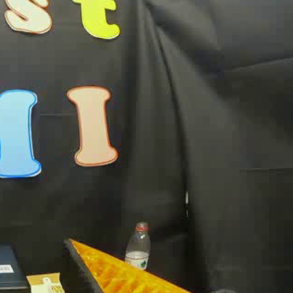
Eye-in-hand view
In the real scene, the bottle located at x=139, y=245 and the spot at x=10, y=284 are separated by 0.39 meters, point to point.
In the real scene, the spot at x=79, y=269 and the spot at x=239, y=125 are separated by 0.96 meters, point to point.
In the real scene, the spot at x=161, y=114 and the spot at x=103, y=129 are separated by 0.24 meters, point to point.
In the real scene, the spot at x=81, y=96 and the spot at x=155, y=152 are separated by 0.35 meters, point to point.
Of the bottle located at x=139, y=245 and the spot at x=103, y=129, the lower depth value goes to the bottle located at x=139, y=245.
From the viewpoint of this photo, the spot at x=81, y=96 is 1.02 meters away.
